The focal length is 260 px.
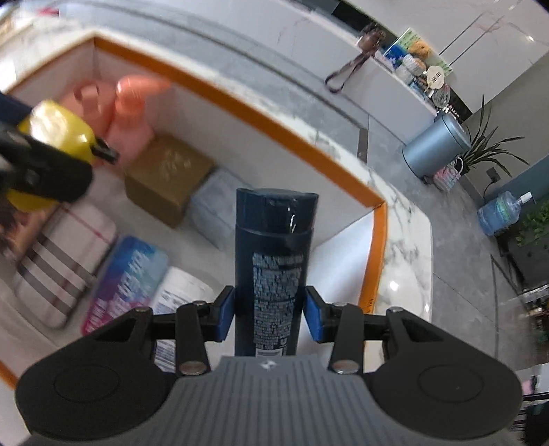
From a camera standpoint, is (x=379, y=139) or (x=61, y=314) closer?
(x=61, y=314)

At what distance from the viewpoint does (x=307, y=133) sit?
1.226 feet

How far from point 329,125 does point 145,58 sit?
43.96 inches

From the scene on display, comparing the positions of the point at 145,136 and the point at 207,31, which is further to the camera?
the point at 207,31

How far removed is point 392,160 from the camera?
130.6 cm

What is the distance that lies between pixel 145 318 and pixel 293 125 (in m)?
0.349

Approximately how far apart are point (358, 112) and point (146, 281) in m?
1.481

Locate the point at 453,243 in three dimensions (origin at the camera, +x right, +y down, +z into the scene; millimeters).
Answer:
(1084, 114, 1306)

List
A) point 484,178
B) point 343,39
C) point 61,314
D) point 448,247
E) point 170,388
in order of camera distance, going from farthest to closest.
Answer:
point 484,178, point 448,247, point 343,39, point 61,314, point 170,388

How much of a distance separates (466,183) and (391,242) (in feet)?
6.794

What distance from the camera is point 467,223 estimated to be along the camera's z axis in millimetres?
1544

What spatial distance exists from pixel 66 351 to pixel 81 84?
0.224 meters

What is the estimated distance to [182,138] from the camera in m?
0.210

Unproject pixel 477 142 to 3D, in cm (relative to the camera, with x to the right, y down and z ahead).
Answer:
(137.0, -55.3, 130.8)

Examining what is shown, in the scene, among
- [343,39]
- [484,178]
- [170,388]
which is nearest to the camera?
[170,388]

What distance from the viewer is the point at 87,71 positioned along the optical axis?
0.527 ft

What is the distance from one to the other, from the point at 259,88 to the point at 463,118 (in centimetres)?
143.6

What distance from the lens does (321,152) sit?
180 millimetres

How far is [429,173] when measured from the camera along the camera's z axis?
134.4cm

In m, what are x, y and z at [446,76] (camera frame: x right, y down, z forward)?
(1.103, -0.948, 1.204)

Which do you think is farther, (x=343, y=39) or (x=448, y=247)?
(x=448, y=247)

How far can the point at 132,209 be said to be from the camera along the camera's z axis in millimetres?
213

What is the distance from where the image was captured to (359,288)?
0.164 metres
